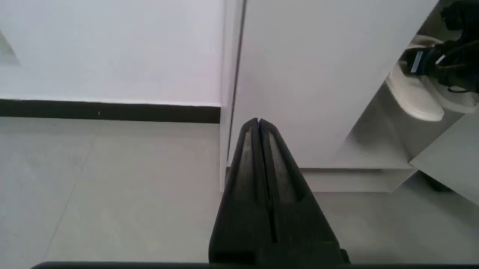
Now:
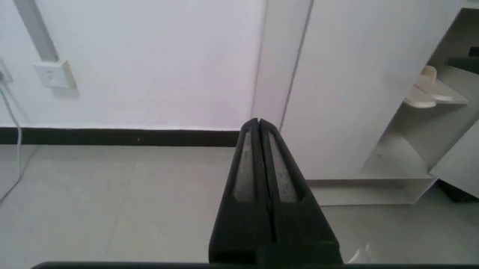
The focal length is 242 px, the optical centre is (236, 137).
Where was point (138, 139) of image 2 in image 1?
[95, 112]
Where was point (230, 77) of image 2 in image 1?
[188, 45]
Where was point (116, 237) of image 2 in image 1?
[60, 219]
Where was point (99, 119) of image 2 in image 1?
[48, 90]
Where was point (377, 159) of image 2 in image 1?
[354, 145]
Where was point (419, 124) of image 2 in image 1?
hidden
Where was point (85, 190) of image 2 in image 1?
[34, 167]
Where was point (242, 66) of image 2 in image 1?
[201, 32]
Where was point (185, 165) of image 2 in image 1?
[145, 142]
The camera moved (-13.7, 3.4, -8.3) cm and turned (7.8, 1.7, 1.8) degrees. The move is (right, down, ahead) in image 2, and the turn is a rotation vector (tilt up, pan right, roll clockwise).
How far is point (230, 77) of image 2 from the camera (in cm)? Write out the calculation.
In image 1: (188, 45)
Lens distortion: small
Without the rotation = (188, 45) rotated by (-7.8, -1.7, -1.8) degrees = (180, 82)
Parallax in x = 180 - 230 = -50 px
Pixels from centre = 180 - 236 = -56 px
Depth = (focal length * move right - pixels from centre * move ahead) / parallax = (242 * (-13.7) - (-56) * (-8.3)) / (-50) = (-3315.4 - 464.8) / (-50) = -3780.2 / (-50) = 75.6 cm
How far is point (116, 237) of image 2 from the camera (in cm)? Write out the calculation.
In image 1: (60, 219)
Lens distortion: small
Without the rotation = (60, 219) rotated by (-7.8, -1.7, -1.8) degrees = (41, 266)
Parallax in x = 41 - 116 = -75 px
Pixels from centre = 41 - 236 = -195 px
Depth = (focal length * move right - pixels from centre * move ahead) / parallax = (242 * (-13.7) - (-195) * (-8.3)) / (-75) = (-3315.4 - 1618.5) / (-75) = -4933.9 / (-75) = 65.8 cm
